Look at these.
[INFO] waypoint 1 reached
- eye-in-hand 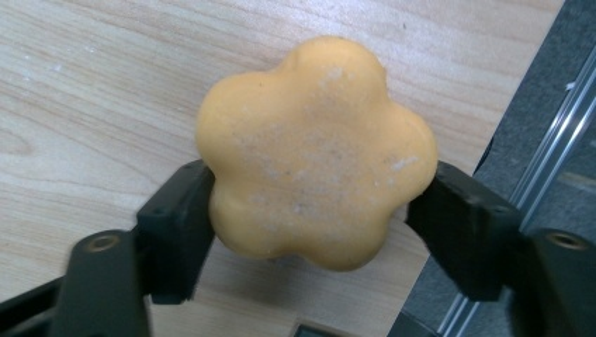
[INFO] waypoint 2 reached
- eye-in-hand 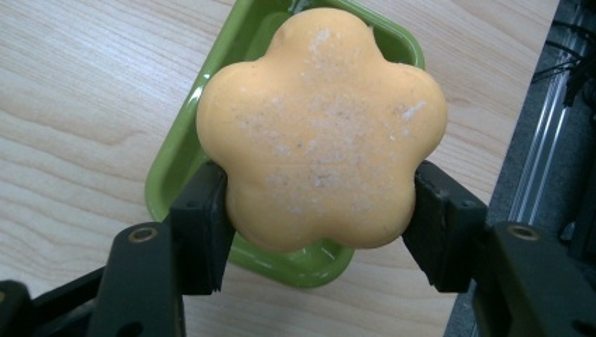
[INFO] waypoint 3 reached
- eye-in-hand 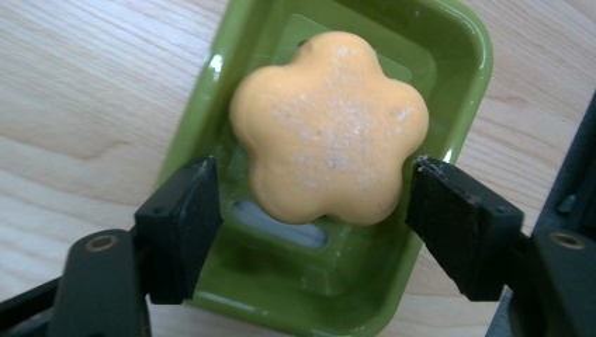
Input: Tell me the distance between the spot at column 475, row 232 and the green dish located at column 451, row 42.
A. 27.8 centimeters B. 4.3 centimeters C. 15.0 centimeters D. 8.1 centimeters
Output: D. 8.1 centimeters
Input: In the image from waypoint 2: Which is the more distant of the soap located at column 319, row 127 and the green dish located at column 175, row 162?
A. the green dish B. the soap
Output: A. the green dish
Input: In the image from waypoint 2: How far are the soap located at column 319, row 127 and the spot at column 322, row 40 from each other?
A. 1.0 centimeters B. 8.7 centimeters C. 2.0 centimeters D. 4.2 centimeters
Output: C. 2.0 centimeters
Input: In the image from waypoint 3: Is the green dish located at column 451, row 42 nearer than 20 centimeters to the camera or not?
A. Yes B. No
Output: A. Yes
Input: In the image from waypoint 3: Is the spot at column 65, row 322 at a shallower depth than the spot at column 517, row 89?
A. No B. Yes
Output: B. Yes
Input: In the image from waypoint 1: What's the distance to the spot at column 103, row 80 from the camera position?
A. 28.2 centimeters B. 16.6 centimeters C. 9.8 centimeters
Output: C. 9.8 centimeters
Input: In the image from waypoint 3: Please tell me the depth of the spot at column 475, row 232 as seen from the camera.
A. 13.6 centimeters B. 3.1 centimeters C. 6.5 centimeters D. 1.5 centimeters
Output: C. 6.5 centimeters
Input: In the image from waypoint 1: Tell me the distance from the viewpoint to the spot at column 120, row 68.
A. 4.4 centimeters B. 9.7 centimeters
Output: B. 9.7 centimeters
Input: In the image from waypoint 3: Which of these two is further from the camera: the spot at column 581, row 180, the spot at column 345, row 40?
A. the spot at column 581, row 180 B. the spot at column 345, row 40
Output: A. the spot at column 581, row 180
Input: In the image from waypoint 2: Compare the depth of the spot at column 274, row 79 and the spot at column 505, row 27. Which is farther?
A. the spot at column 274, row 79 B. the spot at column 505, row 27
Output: B. the spot at column 505, row 27
